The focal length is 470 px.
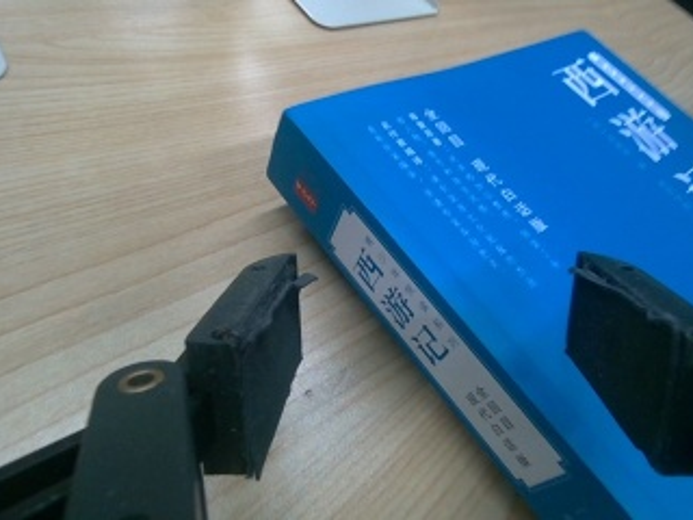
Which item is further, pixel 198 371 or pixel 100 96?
pixel 100 96

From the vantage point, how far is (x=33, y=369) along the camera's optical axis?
0.421 ft

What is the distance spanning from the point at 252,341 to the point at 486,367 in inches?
2.55

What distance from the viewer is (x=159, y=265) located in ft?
0.50

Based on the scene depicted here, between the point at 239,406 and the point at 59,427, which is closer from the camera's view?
the point at 239,406

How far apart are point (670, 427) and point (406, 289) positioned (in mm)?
71

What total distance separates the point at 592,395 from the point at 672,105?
0.531 feet

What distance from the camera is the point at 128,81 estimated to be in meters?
0.19

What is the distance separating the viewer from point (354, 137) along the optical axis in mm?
140

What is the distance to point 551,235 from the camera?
13.7cm

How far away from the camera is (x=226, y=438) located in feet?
0.23

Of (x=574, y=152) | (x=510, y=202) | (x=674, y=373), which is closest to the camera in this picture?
(x=674, y=373)

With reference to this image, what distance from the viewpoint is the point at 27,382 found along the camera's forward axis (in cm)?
12.6

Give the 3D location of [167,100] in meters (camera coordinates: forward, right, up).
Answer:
(0.190, -0.069, 0.062)

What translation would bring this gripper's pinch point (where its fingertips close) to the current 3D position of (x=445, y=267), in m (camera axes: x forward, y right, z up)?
(0.009, 0.006, 0.006)

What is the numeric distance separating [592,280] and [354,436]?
8.4 centimetres

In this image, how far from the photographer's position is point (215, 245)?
16.0 centimetres

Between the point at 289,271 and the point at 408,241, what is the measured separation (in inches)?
1.59

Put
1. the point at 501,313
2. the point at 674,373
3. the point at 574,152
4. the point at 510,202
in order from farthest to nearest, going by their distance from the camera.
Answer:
the point at 574,152, the point at 510,202, the point at 501,313, the point at 674,373

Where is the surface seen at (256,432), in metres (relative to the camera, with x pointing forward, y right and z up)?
(0.074, -0.014, -0.027)

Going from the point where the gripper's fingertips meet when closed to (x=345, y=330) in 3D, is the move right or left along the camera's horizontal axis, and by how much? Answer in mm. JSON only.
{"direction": "left", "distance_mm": 19}

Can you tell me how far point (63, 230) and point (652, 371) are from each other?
159 millimetres

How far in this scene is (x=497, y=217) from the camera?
135 millimetres

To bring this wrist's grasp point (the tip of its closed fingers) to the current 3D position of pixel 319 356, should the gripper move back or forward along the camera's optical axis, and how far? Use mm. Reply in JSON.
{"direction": "forward", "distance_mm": 34}

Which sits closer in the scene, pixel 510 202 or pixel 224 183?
pixel 510 202

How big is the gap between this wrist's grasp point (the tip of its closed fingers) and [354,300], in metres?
0.05

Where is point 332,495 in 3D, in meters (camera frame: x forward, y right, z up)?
(0.126, -0.003, -0.063)
